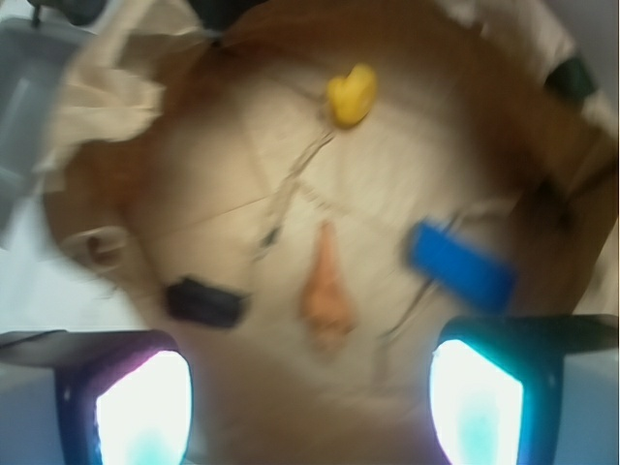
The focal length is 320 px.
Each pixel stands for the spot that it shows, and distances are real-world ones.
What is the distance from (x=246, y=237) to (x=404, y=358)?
0.131 meters

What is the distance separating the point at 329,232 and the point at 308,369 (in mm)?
91

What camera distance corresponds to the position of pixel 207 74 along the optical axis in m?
0.220

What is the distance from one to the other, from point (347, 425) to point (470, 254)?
137 millimetres

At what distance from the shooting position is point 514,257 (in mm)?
202

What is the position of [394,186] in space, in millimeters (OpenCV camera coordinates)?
(67, -34, 212)

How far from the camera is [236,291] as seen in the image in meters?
0.212

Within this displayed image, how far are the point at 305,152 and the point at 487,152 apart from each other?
12.3 centimetres

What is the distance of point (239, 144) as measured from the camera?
8.56 inches

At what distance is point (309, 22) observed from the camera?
0.207 metres

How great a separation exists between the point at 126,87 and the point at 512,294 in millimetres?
238

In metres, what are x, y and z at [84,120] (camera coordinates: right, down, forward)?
(-0.074, -0.041, 0.108)

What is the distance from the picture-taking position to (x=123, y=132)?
11.1cm

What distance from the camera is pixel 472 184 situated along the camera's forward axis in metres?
0.210

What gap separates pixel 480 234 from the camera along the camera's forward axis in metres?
0.207

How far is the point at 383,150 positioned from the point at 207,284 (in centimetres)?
14.7

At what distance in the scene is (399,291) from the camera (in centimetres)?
21.0

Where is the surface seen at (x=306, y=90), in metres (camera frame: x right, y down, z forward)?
(0.008, -0.101, 0.217)
